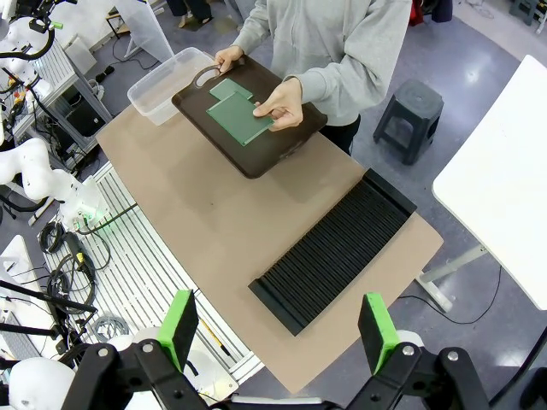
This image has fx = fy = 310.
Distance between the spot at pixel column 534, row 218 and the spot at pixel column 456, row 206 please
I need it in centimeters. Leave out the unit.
33
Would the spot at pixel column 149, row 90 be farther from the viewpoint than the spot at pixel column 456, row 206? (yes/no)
yes
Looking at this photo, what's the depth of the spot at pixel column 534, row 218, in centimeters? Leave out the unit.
76
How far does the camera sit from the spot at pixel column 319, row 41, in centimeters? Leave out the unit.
72
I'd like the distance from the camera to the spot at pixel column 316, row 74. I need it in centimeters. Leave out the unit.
63
